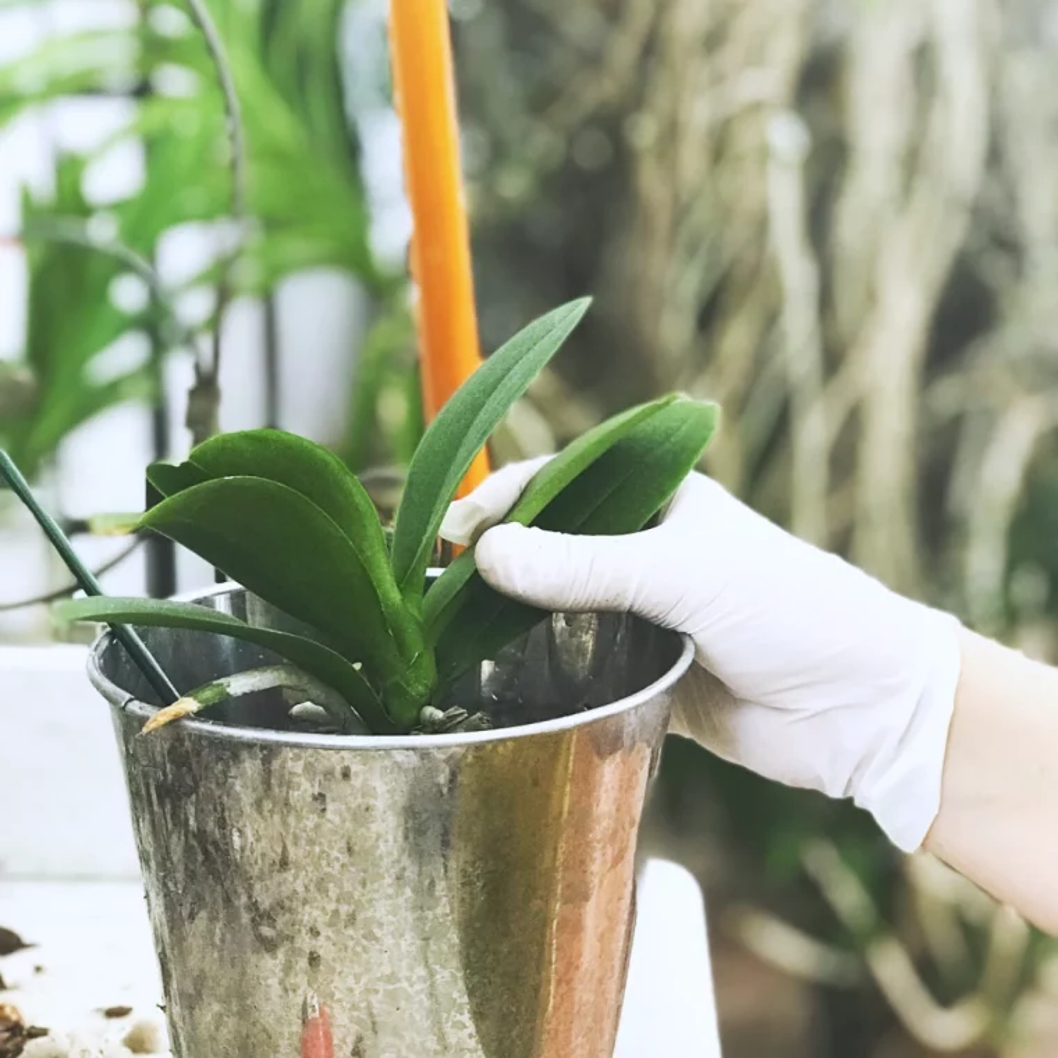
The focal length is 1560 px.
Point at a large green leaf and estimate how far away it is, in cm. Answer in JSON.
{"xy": [244, 631], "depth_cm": 43.1}
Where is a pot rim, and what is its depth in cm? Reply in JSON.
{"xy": [376, 741], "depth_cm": 40.0}
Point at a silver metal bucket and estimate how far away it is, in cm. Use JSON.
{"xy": [398, 852], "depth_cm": 41.2}
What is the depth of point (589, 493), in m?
0.507
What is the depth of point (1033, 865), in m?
0.631
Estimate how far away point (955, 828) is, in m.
0.627
